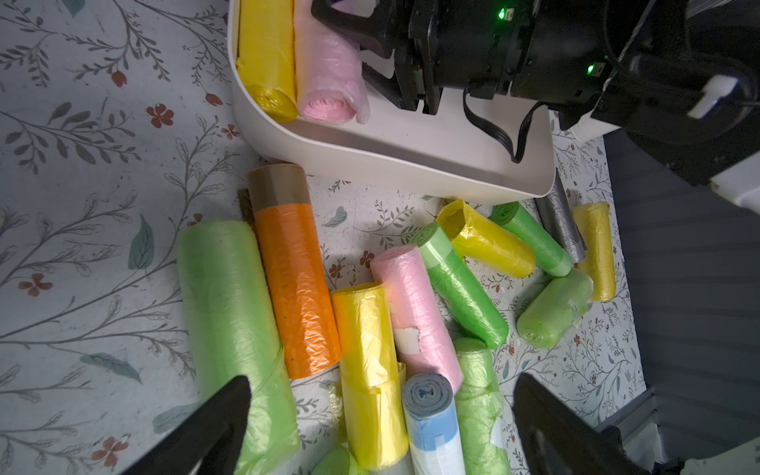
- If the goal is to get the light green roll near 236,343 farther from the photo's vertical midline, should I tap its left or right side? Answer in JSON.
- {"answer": "right"}
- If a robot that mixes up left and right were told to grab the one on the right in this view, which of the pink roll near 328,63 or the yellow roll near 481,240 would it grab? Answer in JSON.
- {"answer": "the pink roll"}
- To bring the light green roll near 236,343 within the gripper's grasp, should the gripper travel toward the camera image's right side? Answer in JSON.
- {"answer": "no"}
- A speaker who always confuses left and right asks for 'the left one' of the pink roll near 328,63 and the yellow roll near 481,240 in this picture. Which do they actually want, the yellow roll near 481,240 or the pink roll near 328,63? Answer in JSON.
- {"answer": "the yellow roll"}
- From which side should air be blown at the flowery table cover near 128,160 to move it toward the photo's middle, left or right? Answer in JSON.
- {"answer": "left"}
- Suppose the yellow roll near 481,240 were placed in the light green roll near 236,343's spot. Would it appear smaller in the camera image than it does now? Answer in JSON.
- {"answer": "no"}
